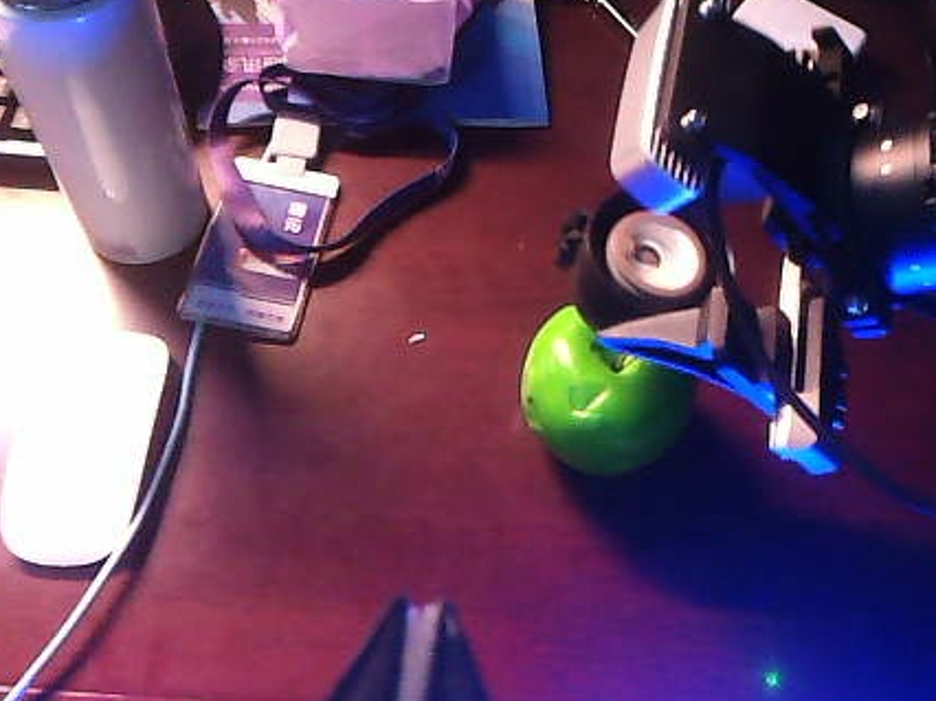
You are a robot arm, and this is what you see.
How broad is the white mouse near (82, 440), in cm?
Around 6.1 cm.

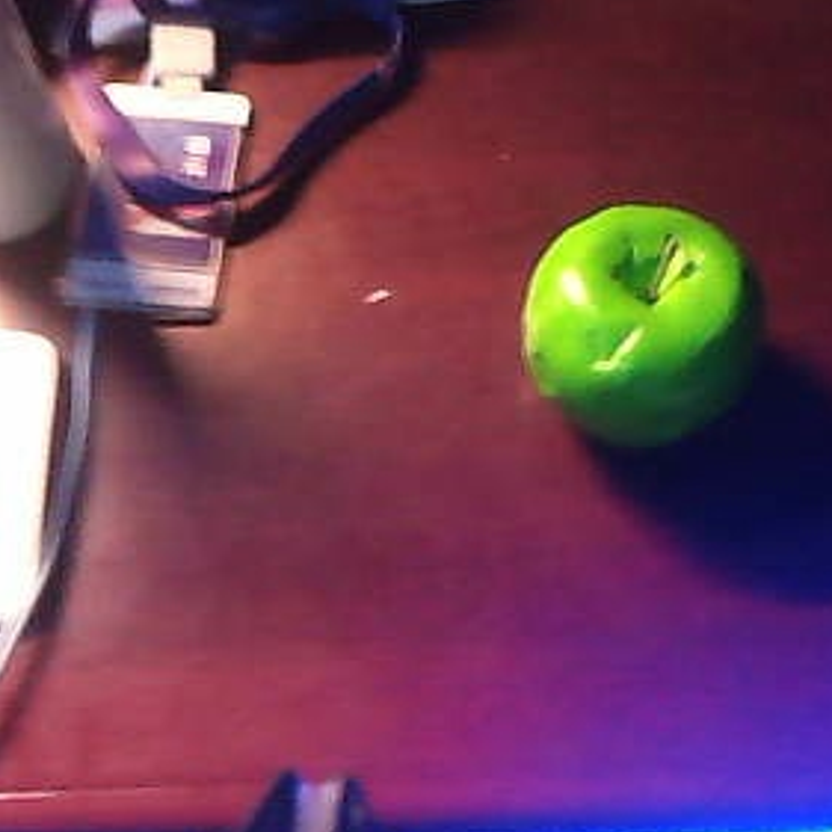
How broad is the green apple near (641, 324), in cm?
Around 7.8 cm.

